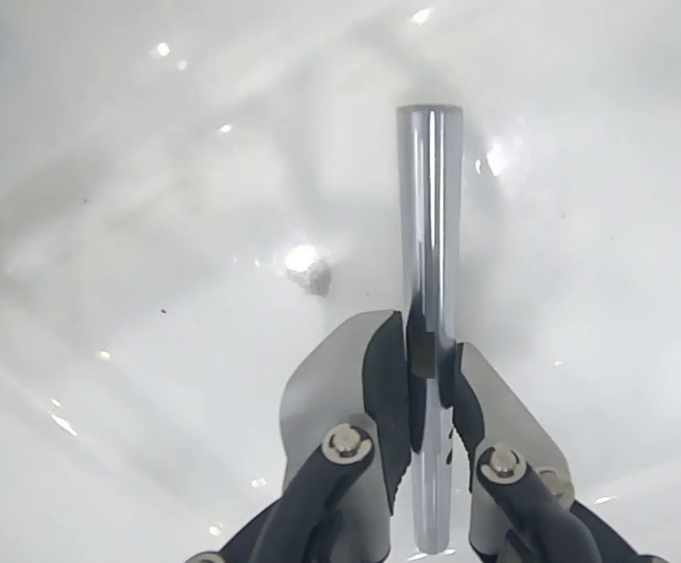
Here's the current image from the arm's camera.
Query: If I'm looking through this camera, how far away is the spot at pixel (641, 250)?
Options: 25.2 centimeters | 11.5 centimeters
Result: 11.5 centimeters
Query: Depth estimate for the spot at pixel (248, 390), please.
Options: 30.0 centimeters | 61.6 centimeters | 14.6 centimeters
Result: 14.6 centimeters
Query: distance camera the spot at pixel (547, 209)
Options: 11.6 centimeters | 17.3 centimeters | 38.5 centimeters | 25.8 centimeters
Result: 11.6 centimeters
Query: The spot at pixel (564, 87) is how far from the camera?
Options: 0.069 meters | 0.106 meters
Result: 0.106 meters
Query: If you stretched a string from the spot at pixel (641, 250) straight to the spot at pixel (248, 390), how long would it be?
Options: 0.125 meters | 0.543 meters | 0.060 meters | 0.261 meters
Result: 0.125 meters
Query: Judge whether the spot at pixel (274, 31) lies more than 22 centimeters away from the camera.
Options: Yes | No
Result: No
